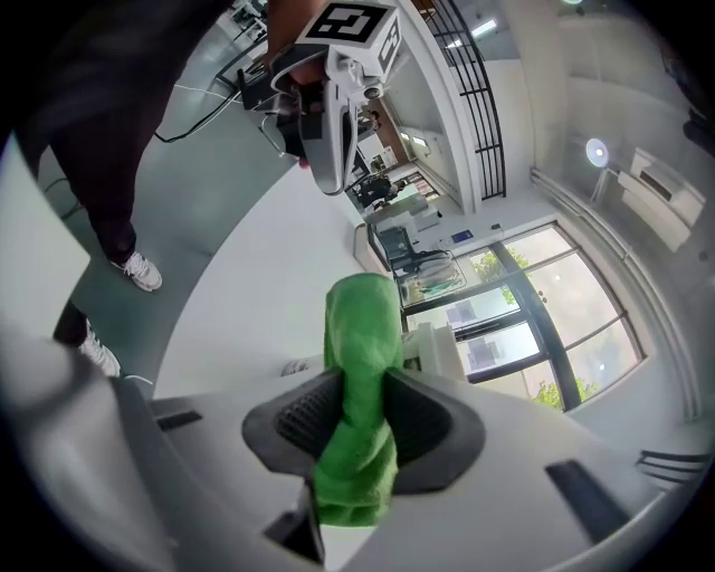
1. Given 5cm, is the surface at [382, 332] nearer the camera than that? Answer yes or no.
No.
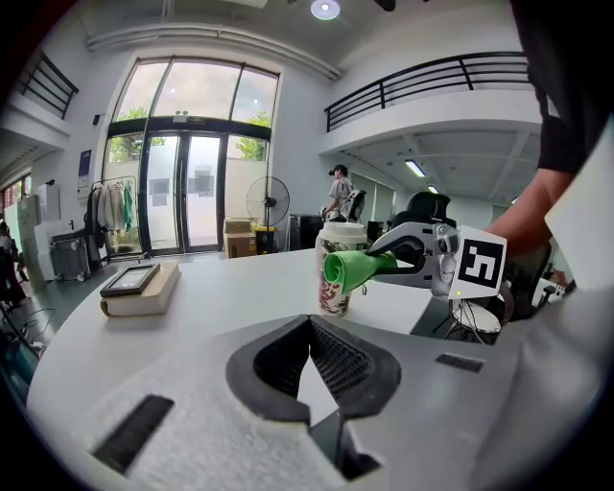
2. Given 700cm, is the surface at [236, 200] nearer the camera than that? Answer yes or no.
Yes.
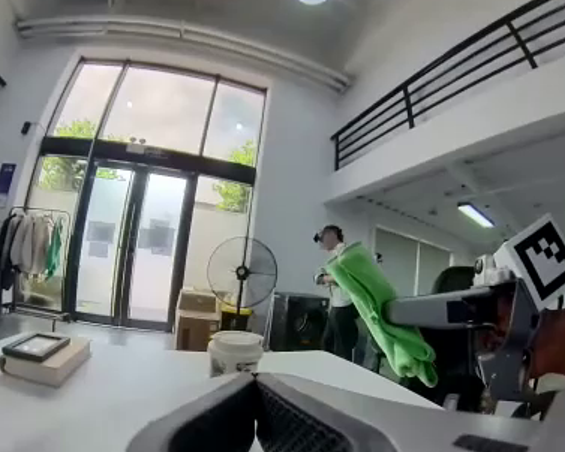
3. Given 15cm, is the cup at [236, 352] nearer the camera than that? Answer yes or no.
No.
